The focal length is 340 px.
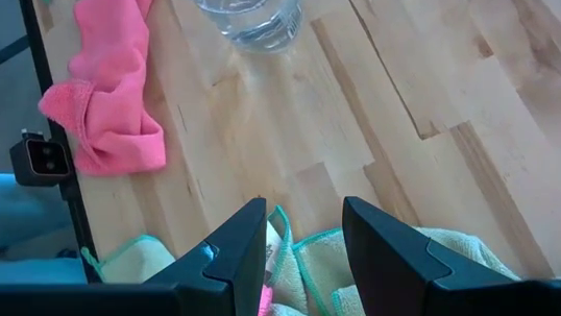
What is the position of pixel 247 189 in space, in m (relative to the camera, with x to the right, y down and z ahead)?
(-0.033, 0.031, 0.345)

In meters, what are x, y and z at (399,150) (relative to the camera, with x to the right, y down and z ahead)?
(0.108, -0.007, 0.309)

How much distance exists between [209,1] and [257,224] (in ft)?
0.798

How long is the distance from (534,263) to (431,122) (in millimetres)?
140

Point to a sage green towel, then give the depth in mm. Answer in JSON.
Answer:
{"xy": [303, 275], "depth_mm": 312}

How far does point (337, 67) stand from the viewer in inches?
13.16

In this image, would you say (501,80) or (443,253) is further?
(501,80)

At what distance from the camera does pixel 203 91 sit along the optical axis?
37.2 centimetres

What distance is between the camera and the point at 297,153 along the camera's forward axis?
0.335 m

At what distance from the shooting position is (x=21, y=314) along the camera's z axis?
0.033 m

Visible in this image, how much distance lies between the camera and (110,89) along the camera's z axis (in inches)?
13.97

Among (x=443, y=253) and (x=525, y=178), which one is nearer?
(x=443, y=253)

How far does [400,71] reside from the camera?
1.039ft

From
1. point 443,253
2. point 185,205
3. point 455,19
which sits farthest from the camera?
point 185,205

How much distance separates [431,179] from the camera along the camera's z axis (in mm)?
299

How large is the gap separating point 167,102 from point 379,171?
0.241 meters

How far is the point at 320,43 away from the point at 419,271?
31.1cm

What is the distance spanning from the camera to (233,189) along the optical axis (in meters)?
0.349
